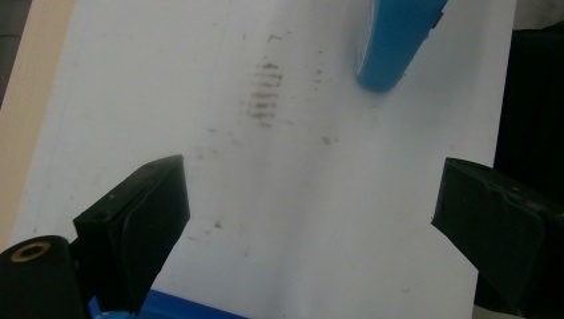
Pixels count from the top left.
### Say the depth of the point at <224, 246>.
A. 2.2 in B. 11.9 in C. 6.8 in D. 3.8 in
B

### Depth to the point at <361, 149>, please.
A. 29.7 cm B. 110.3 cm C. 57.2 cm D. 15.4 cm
A

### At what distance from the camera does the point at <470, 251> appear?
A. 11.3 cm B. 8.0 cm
B

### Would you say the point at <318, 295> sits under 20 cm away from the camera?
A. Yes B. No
B

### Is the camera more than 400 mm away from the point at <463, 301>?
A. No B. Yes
A

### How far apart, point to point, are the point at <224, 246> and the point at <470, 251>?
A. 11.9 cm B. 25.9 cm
B

